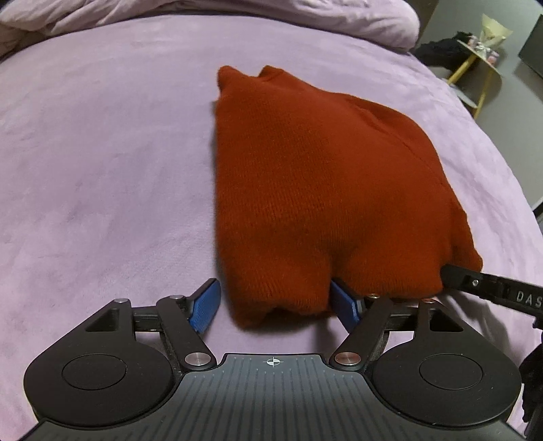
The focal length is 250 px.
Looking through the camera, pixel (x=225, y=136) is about 19.5 centimetres away.
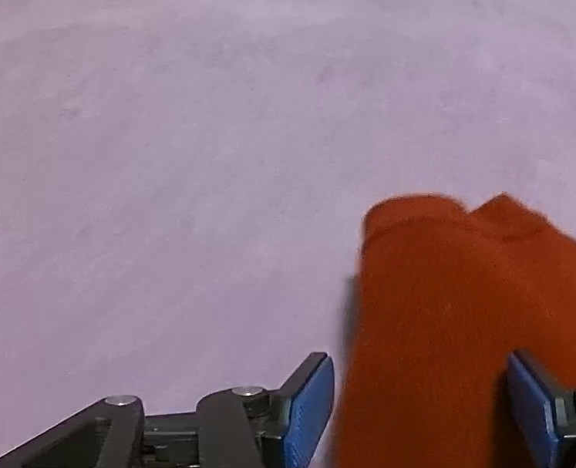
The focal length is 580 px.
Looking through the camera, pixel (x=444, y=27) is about 37.6 centimetres away.
